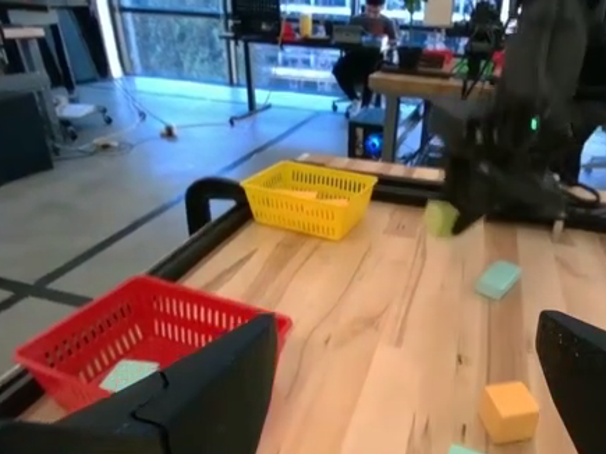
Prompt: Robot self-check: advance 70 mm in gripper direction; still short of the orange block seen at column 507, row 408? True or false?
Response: True

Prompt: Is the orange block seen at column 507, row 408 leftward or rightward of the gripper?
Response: Right

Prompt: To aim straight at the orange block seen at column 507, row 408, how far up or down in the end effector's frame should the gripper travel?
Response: Down 151 mm

